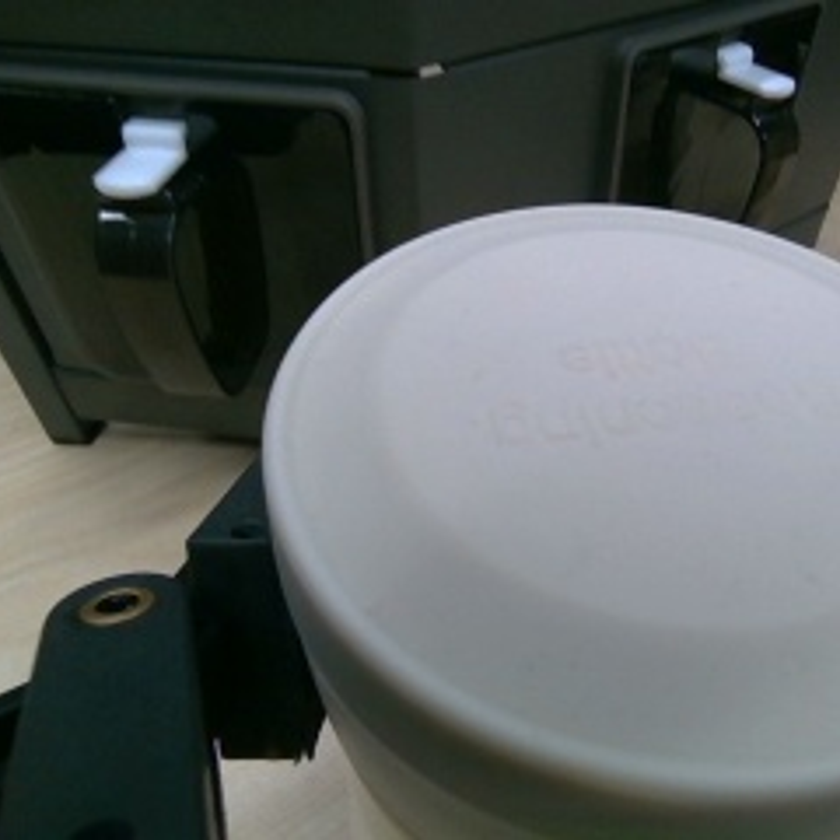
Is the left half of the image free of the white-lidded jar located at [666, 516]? yes
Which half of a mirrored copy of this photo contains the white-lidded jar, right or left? left
